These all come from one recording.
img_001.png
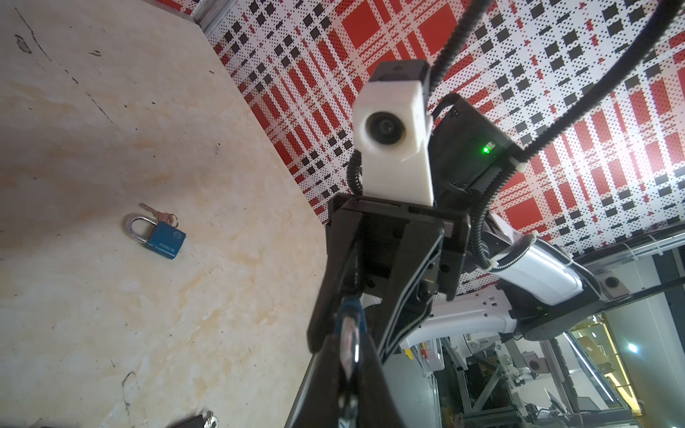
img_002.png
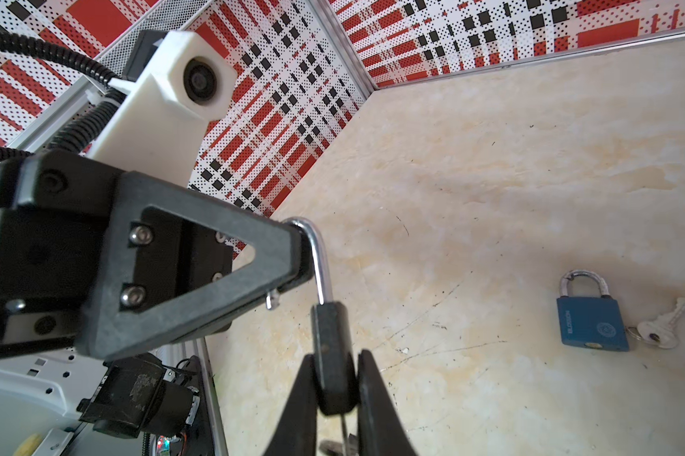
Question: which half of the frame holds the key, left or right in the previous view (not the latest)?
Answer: left

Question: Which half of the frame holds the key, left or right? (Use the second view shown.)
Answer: right

